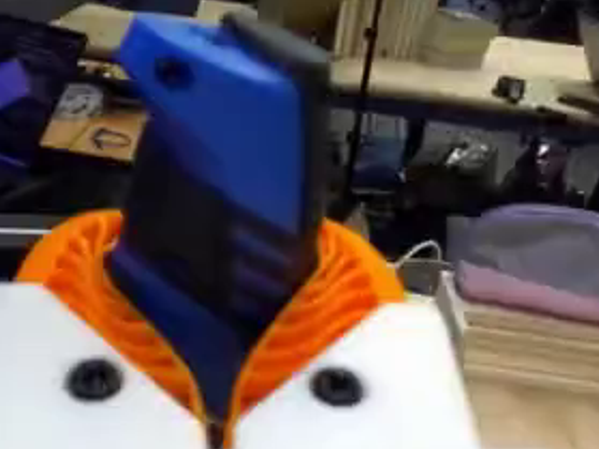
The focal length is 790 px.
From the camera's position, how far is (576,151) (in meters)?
3.07

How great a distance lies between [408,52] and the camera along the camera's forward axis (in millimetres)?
2377

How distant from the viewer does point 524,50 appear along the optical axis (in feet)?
8.78

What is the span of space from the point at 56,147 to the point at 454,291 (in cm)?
75.8

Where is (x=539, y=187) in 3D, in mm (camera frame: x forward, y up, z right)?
(2822, 131, 814)

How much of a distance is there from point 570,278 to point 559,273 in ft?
0.04

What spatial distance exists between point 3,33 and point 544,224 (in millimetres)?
725

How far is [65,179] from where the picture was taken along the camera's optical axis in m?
1.30

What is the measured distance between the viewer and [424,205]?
8.875ft

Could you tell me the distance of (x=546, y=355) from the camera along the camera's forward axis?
0.82 m

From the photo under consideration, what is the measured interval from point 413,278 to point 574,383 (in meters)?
0.20

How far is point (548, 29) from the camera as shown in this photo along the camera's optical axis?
5.23 metres

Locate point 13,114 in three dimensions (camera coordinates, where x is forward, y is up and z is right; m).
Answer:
(0.976, 0.141, -0.370)

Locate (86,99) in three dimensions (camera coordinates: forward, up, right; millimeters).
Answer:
(1497, 245, -419)

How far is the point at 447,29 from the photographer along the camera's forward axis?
2365 mm

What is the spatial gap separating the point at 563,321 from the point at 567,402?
3.06 inches

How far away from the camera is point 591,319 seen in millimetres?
821
